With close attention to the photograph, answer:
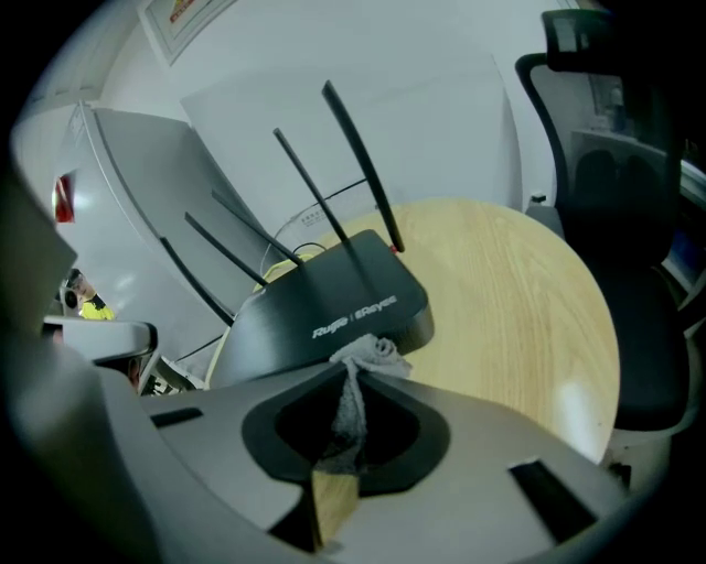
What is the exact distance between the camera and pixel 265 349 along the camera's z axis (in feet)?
0.47

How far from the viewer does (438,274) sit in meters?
0.17

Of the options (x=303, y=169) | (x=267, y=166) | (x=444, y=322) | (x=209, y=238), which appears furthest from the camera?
(x=267, y=166)

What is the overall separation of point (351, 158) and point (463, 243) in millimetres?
393

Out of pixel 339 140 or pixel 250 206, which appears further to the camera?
pixel 250 206

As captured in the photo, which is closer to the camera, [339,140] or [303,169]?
[303,169]

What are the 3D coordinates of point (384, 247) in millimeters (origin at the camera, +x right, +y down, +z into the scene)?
(35, -36, 176)

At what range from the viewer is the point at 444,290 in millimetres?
154

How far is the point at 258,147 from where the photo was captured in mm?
374

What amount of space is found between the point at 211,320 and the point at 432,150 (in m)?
0.77

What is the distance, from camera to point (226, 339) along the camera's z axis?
194 mm

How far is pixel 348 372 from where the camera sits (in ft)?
0.32

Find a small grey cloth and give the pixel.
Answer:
(374,354)

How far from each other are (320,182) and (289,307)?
1.379ft

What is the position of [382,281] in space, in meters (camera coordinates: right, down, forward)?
(0.025, 0.001, 0.137)

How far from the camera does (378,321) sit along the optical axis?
0.11 m

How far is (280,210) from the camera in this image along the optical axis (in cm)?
50.2

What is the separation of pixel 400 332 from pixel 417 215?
0.27m
